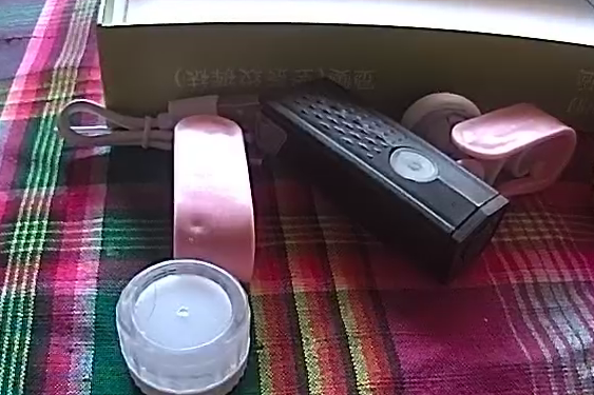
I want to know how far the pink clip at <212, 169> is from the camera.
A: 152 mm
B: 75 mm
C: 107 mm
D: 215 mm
A
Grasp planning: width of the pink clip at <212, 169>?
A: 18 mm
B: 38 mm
A
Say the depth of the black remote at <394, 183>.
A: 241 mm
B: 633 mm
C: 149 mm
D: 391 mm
C
